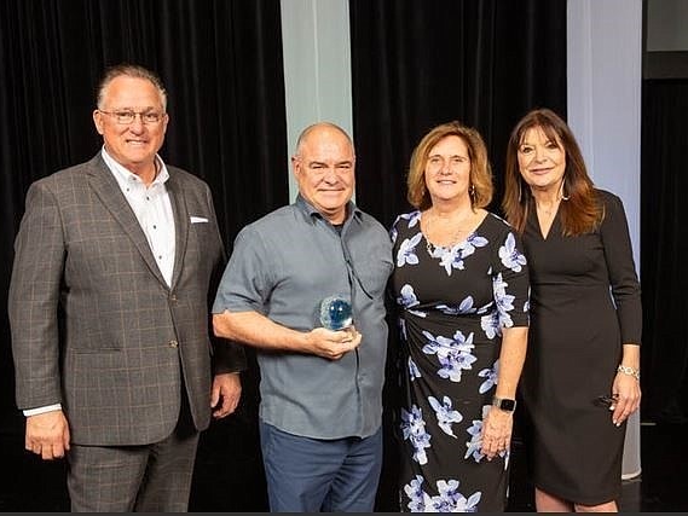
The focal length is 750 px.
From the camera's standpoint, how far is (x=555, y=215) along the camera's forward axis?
203 centimetres

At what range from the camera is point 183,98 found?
11.4ft

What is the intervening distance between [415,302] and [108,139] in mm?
826

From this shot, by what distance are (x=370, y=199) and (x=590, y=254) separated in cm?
159

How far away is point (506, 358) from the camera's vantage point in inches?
71.1

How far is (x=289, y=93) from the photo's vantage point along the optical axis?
322cm

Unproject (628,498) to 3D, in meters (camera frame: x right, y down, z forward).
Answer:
(1.10, 0.93, 2.91)

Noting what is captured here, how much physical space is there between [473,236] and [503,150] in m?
1.72

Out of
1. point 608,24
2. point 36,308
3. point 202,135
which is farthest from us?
point 202,135

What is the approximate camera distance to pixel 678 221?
3675 millimetres

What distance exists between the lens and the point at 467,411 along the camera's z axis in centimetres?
185

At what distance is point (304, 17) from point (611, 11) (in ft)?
4.07

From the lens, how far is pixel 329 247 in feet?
5.66

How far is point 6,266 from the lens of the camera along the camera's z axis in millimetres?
3737

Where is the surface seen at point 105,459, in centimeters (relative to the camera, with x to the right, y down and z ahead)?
(-56, 48, 176)

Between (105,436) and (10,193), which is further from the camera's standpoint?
(10,193)

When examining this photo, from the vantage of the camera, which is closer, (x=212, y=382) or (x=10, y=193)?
(x=212, y=382)

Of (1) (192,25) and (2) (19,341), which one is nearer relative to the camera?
(2) (19,341)

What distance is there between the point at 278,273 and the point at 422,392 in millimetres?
496

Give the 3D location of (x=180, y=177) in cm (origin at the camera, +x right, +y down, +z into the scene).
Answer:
(-42, -21, 190)

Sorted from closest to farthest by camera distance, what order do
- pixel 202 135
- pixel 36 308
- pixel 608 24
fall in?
pixel 36 308 < pixel 608 24 < pixel 202 135

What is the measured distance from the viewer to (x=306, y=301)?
1699 mm

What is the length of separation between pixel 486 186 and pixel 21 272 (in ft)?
3.63
